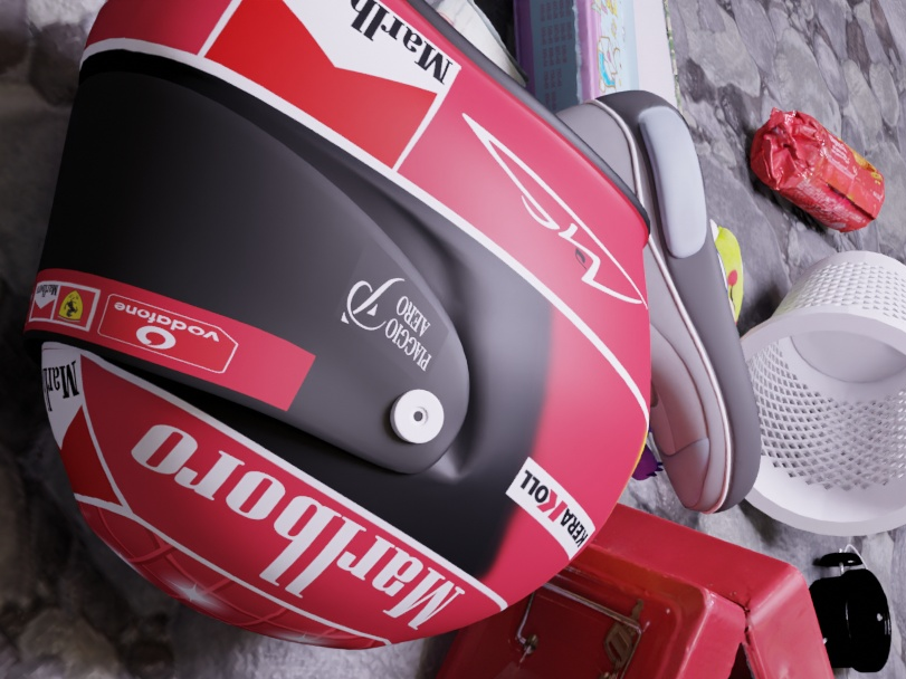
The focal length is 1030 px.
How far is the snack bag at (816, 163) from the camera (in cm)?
100.0
